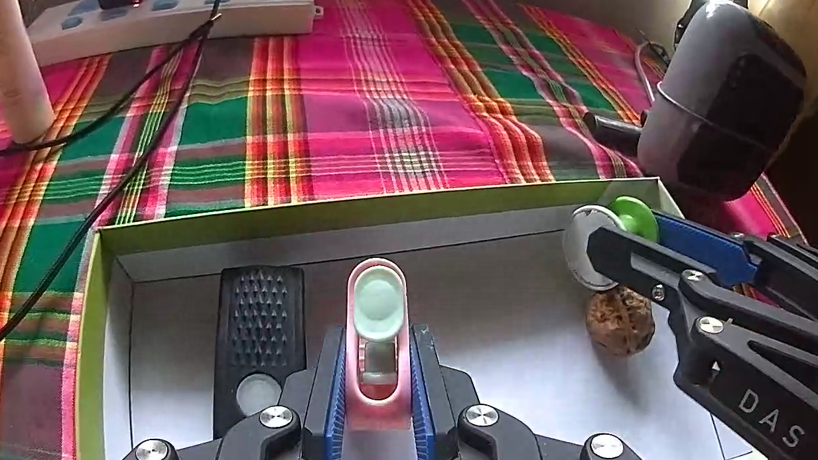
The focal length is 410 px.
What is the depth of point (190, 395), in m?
0.118
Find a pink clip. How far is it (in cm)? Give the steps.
Position in the image: (377, 395)
Edge pixels: (346, 344), (409, 343)
Apparent size = sqrt((409 - 346)^2 + (344 - 343)^2) = 63 px
Actual size ≈ 1.7 cm
Depth = focal length * actual size / apparent size = 410 * 1.7 / 63 = 11.1 cm
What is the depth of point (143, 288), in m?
0.135
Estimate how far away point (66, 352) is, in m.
0.118
